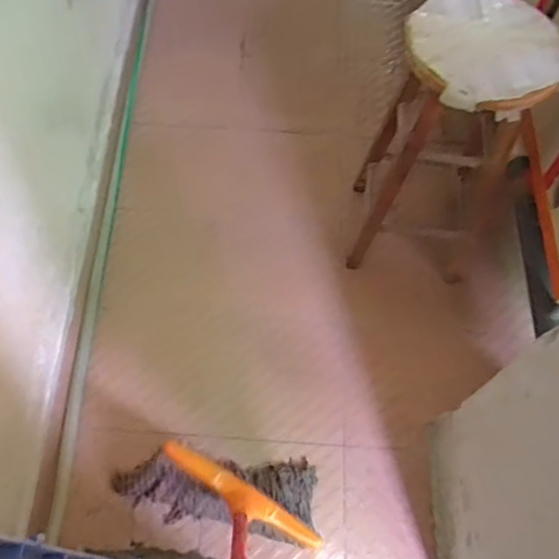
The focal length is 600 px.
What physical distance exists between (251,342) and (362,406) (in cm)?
30.4

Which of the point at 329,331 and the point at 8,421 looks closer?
the point at 8,421

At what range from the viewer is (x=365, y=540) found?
122.6 centimetres

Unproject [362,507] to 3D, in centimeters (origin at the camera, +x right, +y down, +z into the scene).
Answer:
(17.4, 48.4, 125.3)

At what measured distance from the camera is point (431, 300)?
1555 millimetres

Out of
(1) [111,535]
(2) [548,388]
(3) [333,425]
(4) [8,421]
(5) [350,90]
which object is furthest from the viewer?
(5) [350,90]

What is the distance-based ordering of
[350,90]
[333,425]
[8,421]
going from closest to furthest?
[8,421], [333,425], [350,90]

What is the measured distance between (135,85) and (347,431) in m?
1.14

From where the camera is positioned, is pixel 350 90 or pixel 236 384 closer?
pixel 236 384

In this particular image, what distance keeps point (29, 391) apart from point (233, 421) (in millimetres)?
479

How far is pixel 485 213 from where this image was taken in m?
1.47

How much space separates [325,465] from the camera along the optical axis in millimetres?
1294

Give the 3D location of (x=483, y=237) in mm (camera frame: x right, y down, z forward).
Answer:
(493, -100, 1495)

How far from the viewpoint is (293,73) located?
190.8 centimetres

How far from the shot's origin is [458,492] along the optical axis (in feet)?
3.82

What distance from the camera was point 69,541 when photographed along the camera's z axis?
3.830 ft

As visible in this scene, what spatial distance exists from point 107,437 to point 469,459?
2.472 ft

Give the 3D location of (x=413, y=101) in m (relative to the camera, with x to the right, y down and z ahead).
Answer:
(0.272, -0.361, 1.270)

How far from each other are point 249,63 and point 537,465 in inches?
53.35

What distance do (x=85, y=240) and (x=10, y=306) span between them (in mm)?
420

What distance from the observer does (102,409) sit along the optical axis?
1.30 m

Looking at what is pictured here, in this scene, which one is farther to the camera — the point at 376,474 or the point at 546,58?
the point at 376,474

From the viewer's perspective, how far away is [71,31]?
1.29 m
